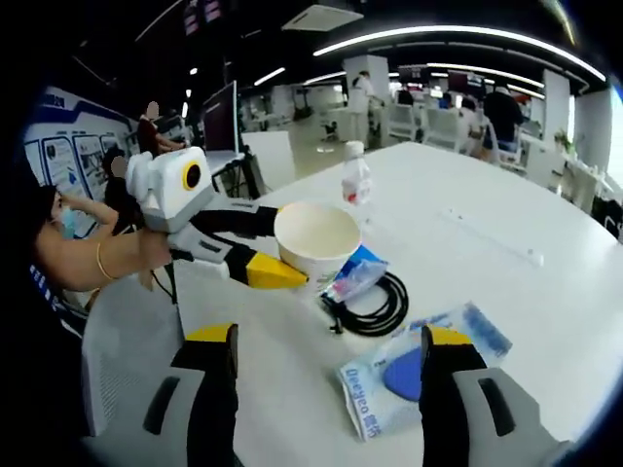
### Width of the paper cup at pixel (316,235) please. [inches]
approx. 2.8 inches

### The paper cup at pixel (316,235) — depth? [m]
approx. 0.180 meters

